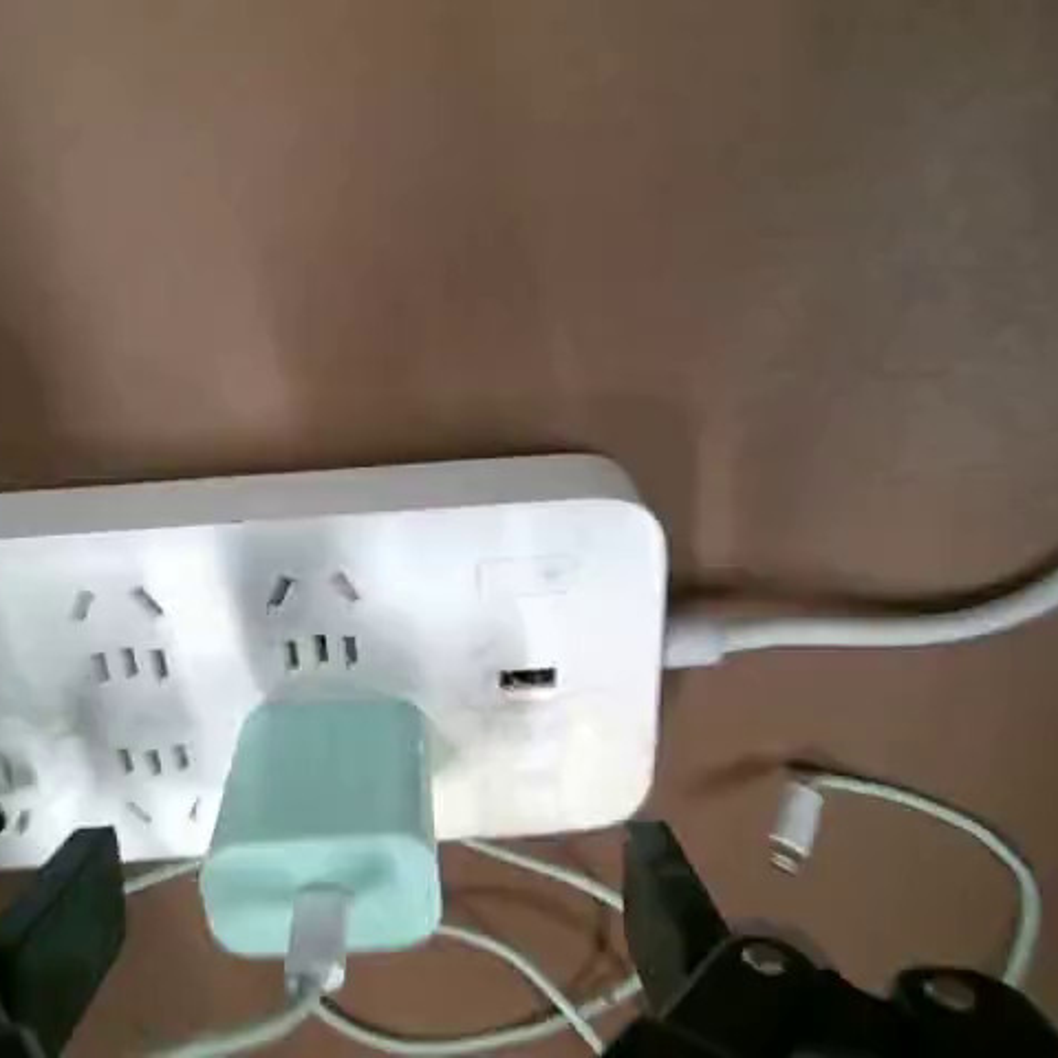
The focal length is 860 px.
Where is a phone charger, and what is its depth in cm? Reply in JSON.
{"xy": [320, 818], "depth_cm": 15.4}
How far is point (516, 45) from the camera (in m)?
0.16
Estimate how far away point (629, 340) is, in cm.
18.5
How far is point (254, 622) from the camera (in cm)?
17.7
